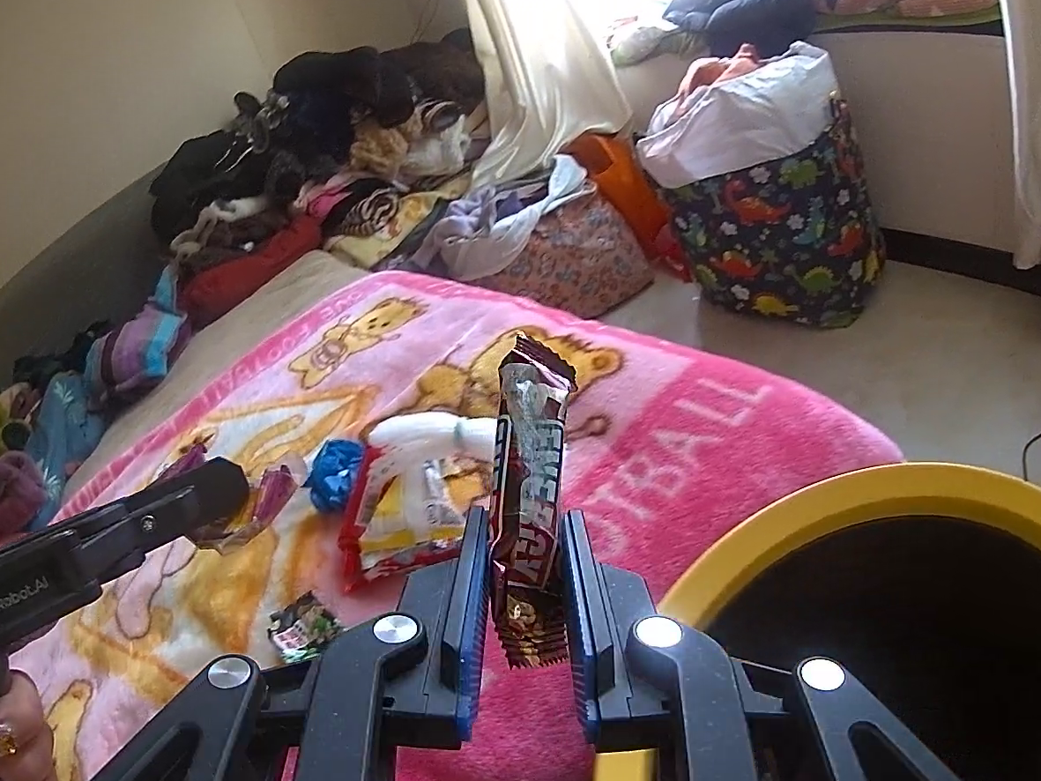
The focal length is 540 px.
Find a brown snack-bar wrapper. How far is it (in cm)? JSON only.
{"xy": [536, 381], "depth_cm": 12.8}
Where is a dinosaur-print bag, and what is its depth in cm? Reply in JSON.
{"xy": [776, 237], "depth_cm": 103.1}
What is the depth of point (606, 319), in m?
1.54
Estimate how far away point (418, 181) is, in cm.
173.2
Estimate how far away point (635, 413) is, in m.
0.38
